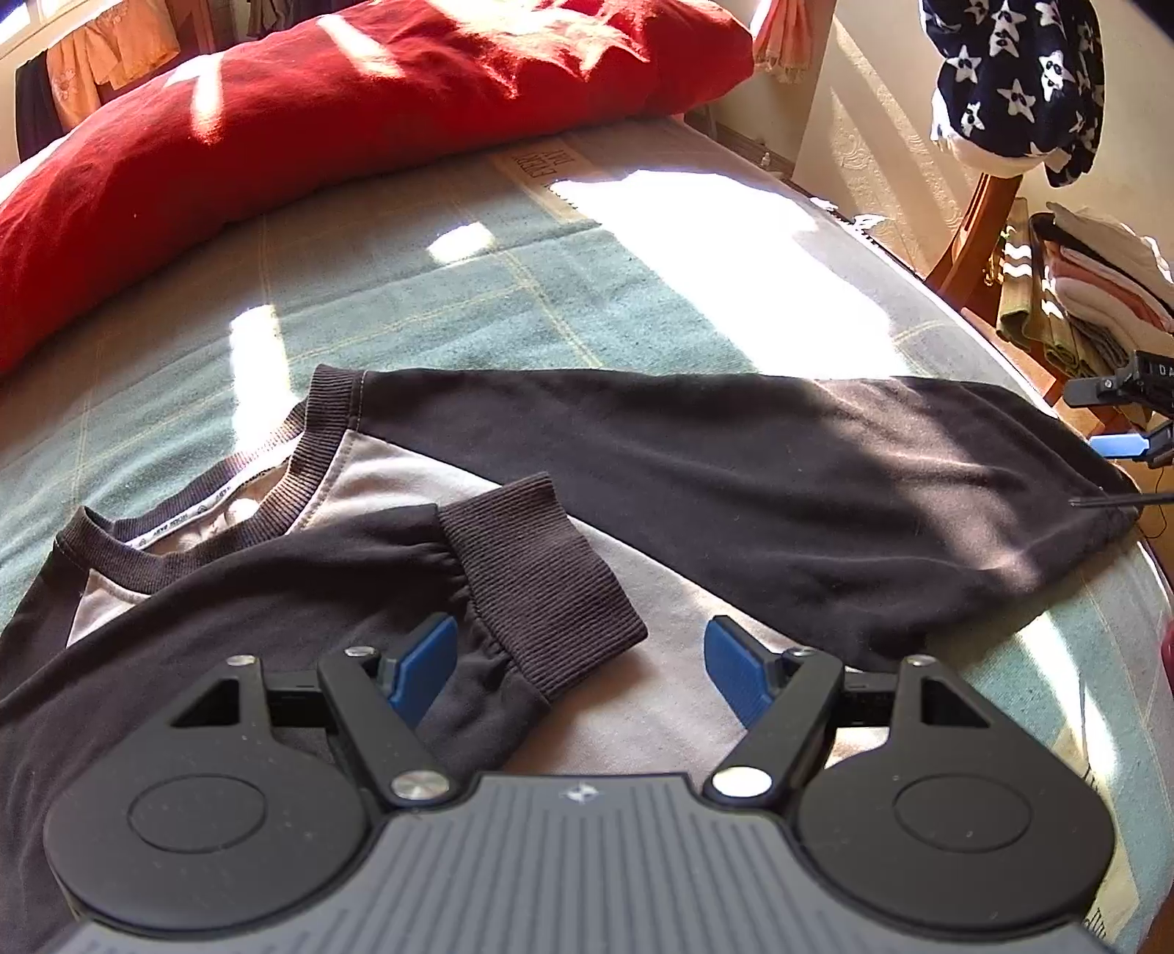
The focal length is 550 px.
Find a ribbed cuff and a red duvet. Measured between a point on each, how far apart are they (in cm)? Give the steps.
Ribbed cuff: pixel (548, 597), depth ≈ 18.6 cm
Red duvet: pixel (368, 87), depth ≈ 32.7 cm
Gap across the image ≈ 39.9 cm
Depth gap = 32.7 - 18.6 = 14.1 cm
Distance = √(gap across the image² + depth gap²) = √(39.9² + 14.1²) = 42.3 cm
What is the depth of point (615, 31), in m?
0.411
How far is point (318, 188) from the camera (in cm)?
37.6
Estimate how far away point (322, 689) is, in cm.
8.4
